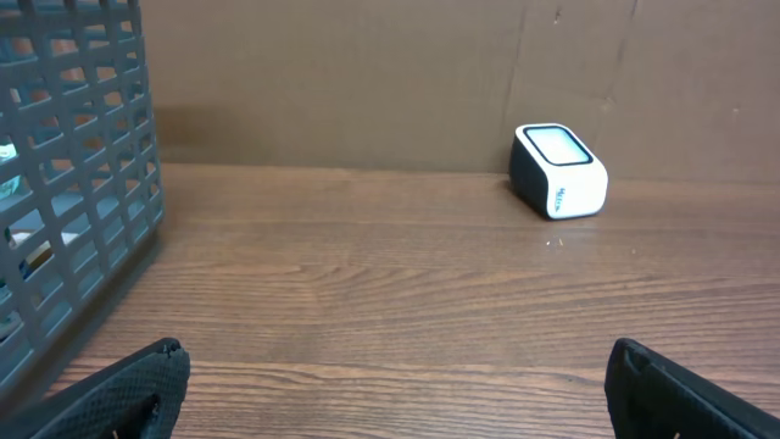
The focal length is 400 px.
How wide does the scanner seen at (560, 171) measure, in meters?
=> Around 0.121 meters across.
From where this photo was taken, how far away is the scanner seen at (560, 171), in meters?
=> Approximately 0.480 meters.
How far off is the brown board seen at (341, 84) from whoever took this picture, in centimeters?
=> About 56.7 centimeters from the camera.
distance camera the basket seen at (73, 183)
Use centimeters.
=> Approximately 27.5 centimeters.
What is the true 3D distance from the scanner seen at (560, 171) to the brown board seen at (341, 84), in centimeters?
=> My estimate is 31.9 centimeters.
